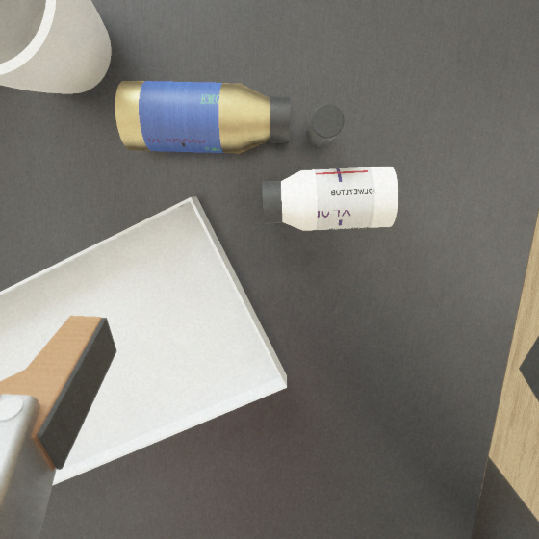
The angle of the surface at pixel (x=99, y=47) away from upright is 10 deg.
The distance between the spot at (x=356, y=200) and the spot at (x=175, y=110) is 13 centimeters.
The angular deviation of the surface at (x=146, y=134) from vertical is 53 deg.
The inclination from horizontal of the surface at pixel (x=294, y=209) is 29 deg.
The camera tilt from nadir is 12 deg.
